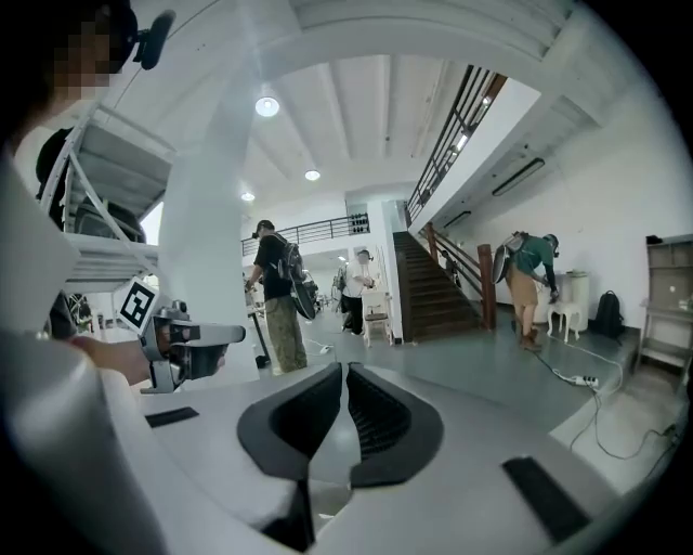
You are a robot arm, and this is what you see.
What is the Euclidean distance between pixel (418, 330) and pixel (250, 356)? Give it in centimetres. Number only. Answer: 234.7
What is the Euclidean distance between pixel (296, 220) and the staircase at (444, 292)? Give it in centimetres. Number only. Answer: 590.5
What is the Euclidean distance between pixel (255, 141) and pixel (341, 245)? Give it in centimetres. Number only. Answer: 472.5
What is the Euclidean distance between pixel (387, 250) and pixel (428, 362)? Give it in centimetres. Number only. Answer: 153.0
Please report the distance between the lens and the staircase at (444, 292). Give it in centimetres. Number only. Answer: 295.4
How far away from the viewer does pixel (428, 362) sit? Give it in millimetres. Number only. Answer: 1572
